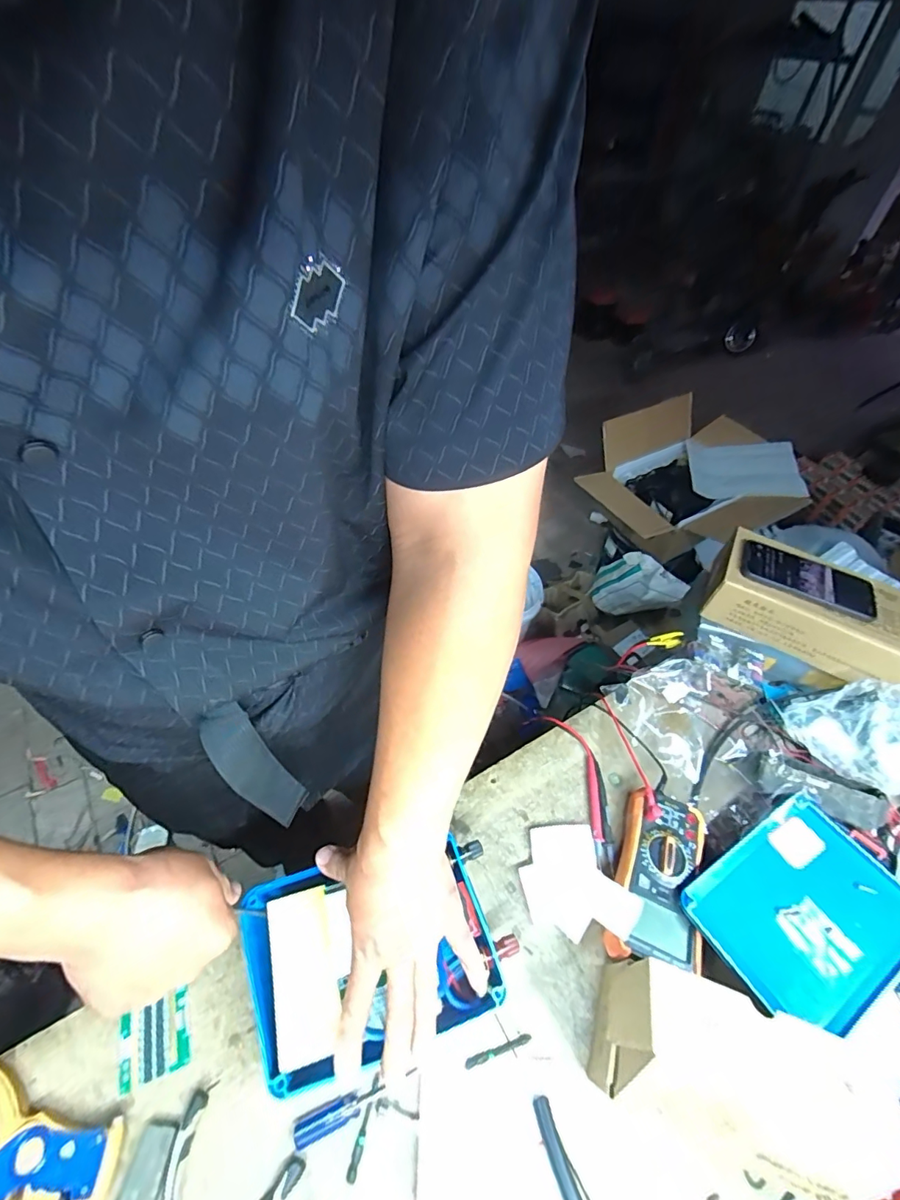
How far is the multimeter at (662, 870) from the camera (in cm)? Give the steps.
Edge pixels: (660, 792), (637, 956)
Physical span ≈ 17.8 cm
Span in the image = √((660 - 637)² + (956 - 792)²) = 166 px
Focal length ≈ 480 px
Distance = focal length × physical span / span in the image = 480 × 17.8 / 166 = 51.5 cm
